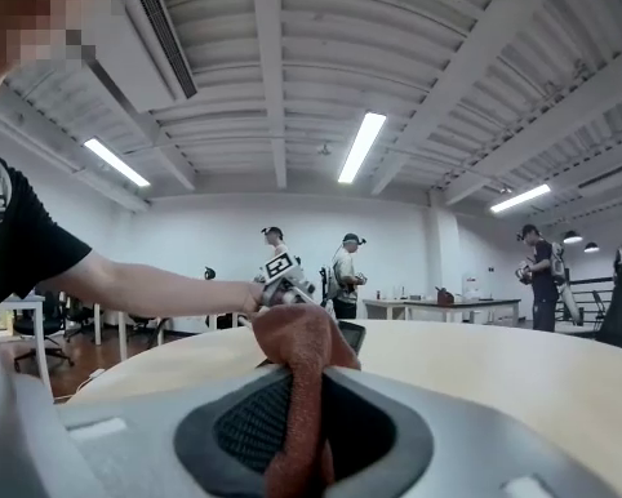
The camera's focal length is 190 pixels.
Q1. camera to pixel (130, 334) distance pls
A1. 2.41m

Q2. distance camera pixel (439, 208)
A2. 3.61m

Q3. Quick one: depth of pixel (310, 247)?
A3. 3.45m

